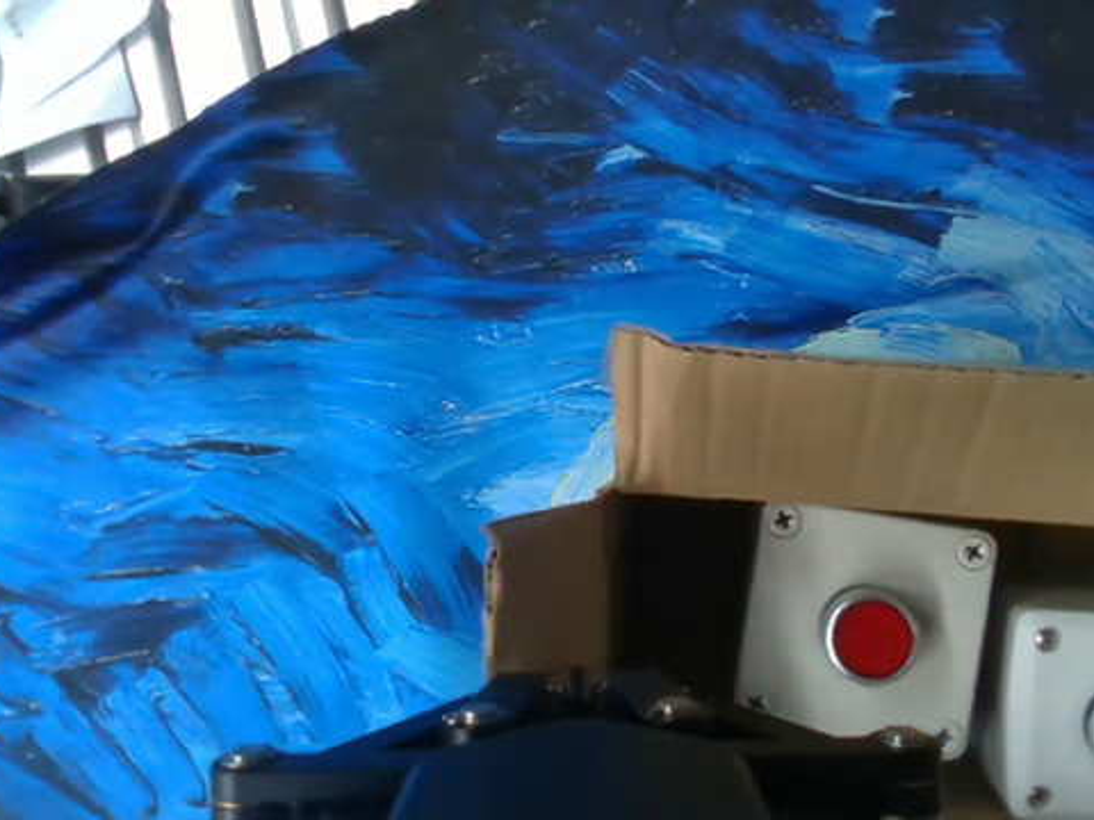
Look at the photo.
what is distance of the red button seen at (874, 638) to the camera 31.4cm
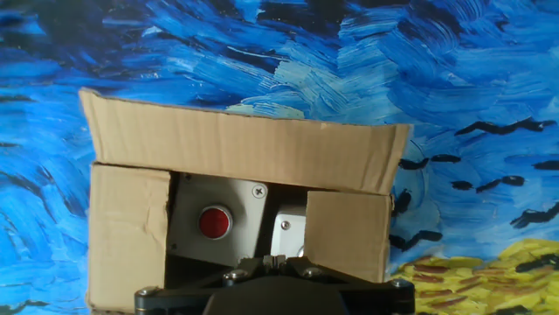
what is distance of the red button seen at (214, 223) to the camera 31.8cm
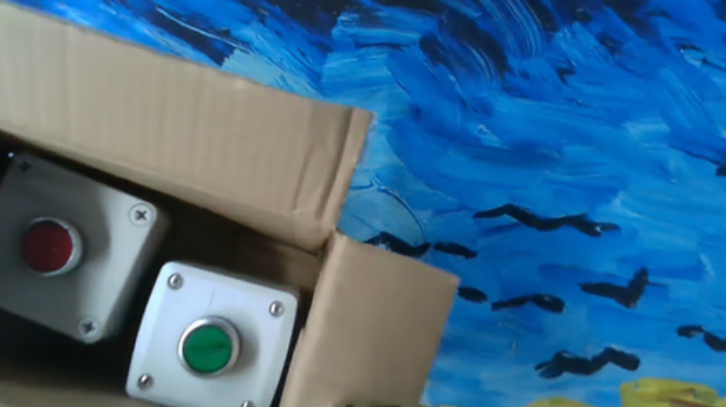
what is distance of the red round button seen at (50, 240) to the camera 29.4cm
